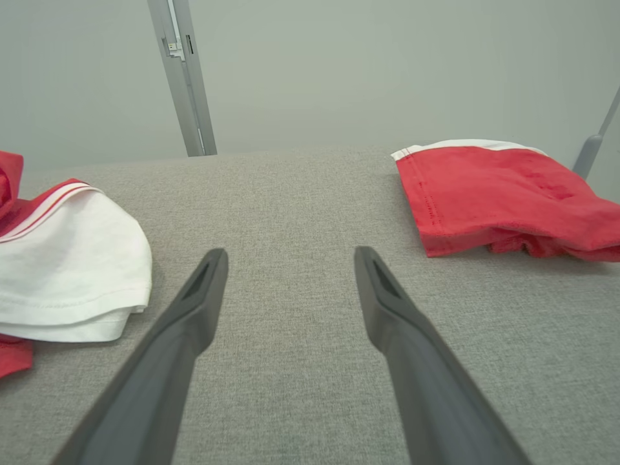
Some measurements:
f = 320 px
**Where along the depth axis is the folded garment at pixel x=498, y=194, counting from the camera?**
255mm

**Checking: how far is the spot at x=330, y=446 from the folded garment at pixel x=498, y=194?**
214mm

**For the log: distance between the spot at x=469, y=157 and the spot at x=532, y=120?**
609mm

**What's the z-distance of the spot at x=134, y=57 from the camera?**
585mm

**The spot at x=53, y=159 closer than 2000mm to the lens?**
yes

